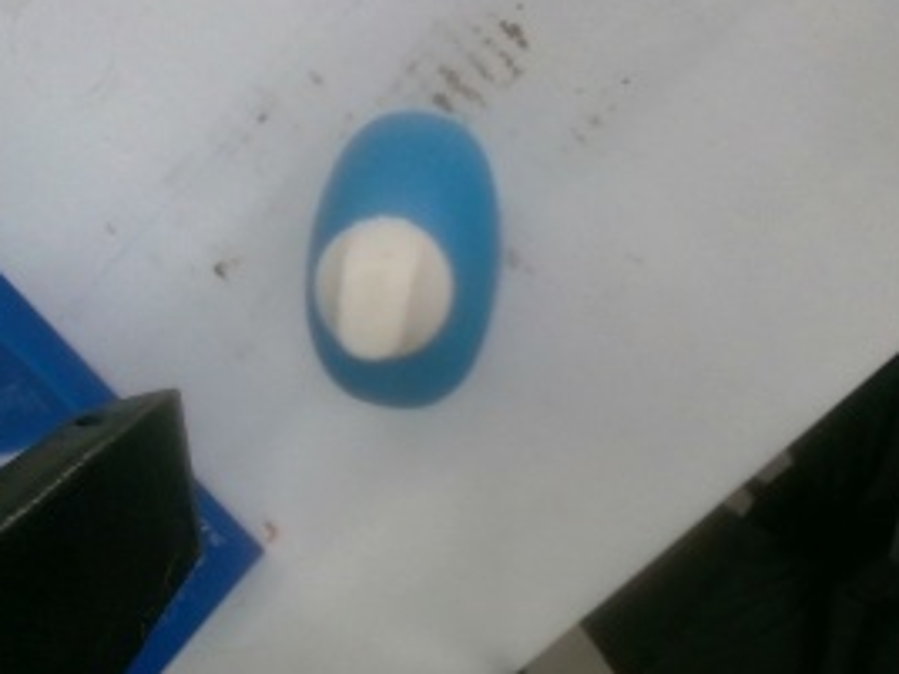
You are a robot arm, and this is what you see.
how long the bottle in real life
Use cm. 8.3 centimeters.
